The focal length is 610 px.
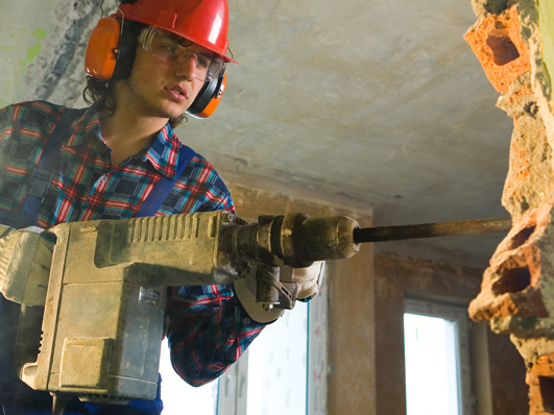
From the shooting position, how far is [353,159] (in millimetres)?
4206

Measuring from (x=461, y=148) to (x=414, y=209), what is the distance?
47.2 inches

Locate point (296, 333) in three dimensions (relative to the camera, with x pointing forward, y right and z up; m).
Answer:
(4.48, 0.14, -0.92)

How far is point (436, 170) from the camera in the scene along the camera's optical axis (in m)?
4.41

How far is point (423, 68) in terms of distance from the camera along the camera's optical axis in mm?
3077

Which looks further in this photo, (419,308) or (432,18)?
(419,308)

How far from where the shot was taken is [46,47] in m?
2.87

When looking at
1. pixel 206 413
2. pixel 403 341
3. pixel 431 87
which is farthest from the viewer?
pixel 403 341

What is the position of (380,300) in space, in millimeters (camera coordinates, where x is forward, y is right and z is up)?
(5713, 958, -870)

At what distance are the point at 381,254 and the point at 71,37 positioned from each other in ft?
12.5

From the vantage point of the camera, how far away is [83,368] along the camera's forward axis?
3.96 ft

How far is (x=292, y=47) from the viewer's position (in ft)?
9.43

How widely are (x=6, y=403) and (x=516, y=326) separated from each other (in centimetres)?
112

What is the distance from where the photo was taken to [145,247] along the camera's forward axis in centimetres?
126

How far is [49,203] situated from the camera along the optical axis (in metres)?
1.57

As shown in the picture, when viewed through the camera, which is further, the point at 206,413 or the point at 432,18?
the point at 206,413

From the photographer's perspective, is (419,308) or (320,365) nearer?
(320,365)

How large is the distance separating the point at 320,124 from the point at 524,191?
279cm

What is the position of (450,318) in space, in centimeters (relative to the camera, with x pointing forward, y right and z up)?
(639, 179, -115)

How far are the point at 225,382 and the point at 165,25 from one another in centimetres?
280

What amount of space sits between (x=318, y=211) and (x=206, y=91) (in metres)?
3.01

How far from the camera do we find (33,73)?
3.10 meters

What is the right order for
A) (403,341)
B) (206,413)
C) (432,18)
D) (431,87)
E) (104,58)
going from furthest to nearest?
(403,341) > (206,413) > (431,87) > (432,18) > (104,58)
